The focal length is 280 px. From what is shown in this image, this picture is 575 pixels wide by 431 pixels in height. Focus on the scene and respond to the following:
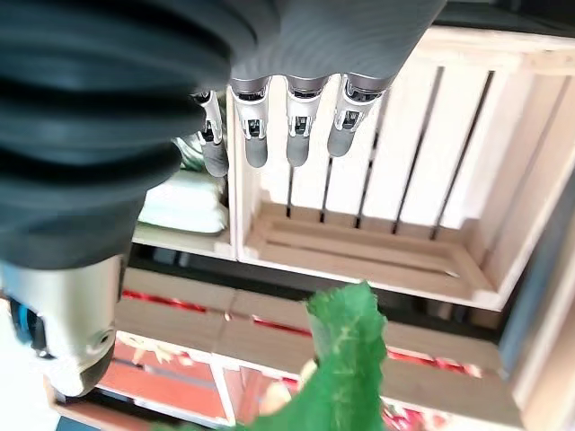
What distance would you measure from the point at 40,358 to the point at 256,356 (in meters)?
0.346

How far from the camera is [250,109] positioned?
137 millimetres

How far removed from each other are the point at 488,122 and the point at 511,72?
0.074 meters

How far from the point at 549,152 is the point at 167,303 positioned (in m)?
0.635

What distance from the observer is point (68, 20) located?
4.3cm

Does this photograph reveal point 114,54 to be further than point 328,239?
No

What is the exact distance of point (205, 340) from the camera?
18.57 inches

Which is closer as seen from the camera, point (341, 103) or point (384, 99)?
point (341, 103)

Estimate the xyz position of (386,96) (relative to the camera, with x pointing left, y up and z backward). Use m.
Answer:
(-0.186, 0.222, -0.472)

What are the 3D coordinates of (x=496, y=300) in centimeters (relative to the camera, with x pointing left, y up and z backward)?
(-35.4, -11.1, -45.4)

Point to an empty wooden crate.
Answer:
(385, 224)

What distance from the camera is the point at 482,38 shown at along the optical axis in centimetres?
32.0

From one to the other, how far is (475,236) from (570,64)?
29.3 cm

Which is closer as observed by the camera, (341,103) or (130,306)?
(341,103)

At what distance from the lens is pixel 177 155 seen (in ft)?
0.213

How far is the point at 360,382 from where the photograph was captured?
2.58 inches

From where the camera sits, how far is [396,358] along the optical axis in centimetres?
44.9

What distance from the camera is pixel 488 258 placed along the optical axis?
1.601ft
